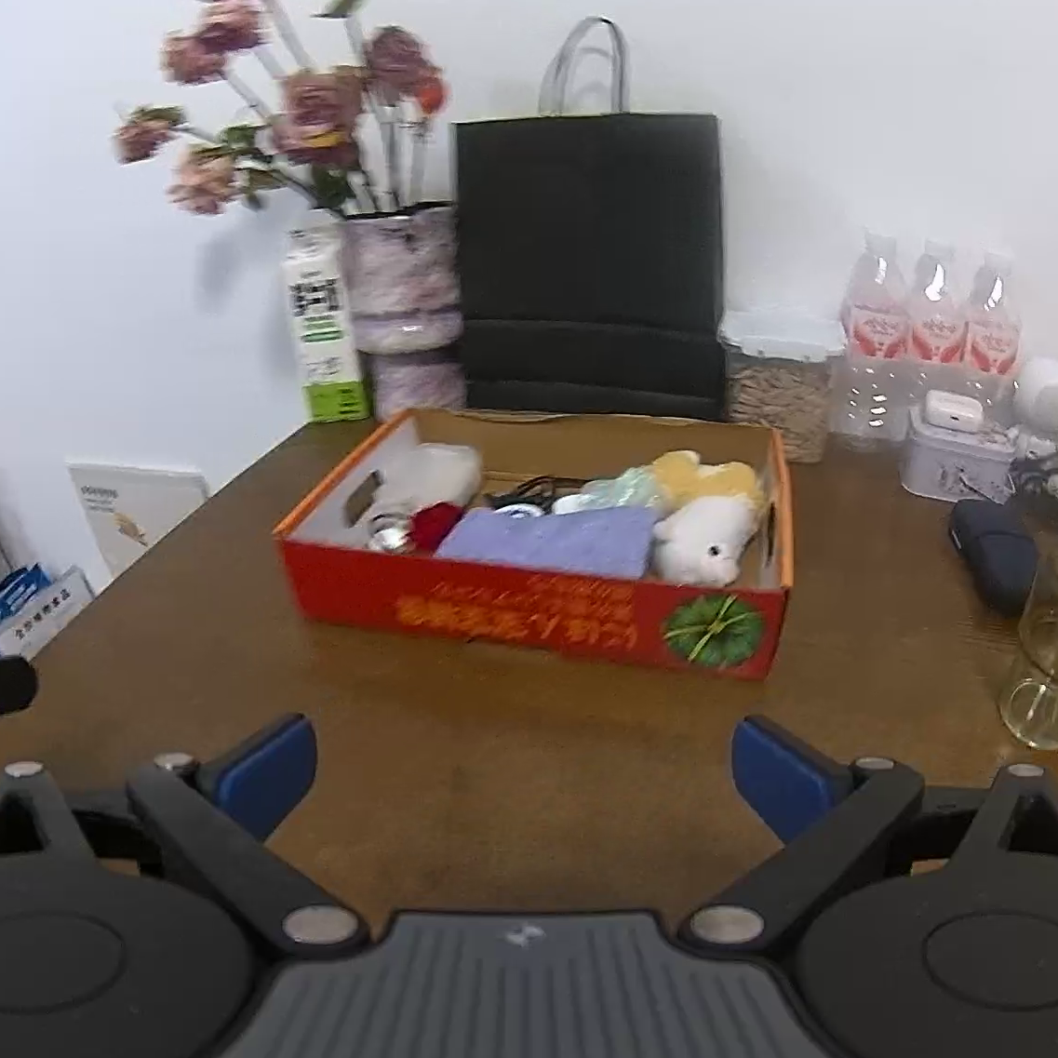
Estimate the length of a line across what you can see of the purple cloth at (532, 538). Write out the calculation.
Real size ≈ 13.9 cm
Edge pixels: (450, 534), (650, 544)
Apparent size = √((650 − 450)² + (544 − 534)²) = 200 px
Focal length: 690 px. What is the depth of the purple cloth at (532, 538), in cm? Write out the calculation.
Depth = focal length × real size / apparent size = 690 × 13.9 / 200 = 48.0 cm
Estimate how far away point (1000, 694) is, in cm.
36.3
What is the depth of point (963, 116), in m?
0.463
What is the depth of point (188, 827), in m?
0.069
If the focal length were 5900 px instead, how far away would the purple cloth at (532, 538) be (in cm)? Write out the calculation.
Depth = focal length × real size / apparent size = 5900 × 13.9 / 200 = 410.1 cm
